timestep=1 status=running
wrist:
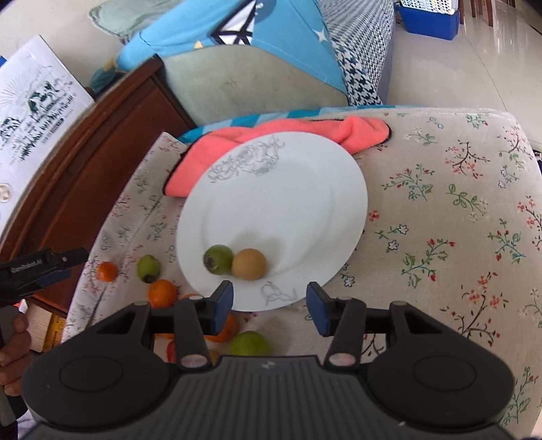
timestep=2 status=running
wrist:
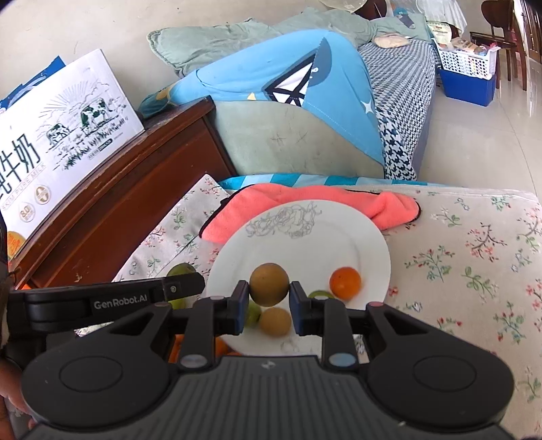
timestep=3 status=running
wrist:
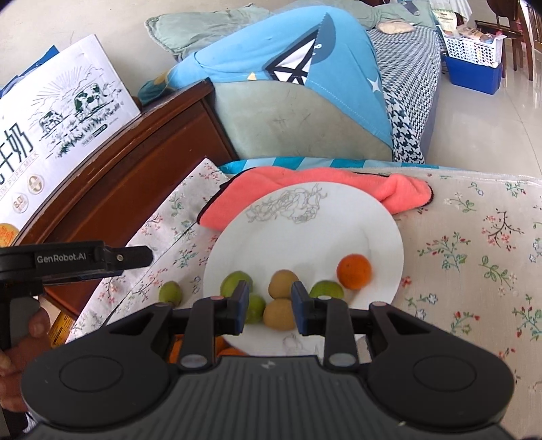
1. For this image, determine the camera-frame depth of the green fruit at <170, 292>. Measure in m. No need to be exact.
0.27
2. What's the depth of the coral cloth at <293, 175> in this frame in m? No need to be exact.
0.33
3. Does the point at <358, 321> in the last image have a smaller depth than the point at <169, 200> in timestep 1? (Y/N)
Y
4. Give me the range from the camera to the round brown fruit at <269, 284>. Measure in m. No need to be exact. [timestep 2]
0.14
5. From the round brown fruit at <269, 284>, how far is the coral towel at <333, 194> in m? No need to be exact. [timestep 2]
0.22
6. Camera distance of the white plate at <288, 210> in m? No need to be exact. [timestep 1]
0.25
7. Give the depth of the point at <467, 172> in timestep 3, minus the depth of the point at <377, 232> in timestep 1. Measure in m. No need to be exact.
0.04
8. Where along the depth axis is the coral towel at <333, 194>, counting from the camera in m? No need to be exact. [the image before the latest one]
0.33
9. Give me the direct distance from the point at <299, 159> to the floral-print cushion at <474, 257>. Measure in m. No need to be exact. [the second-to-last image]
0.33
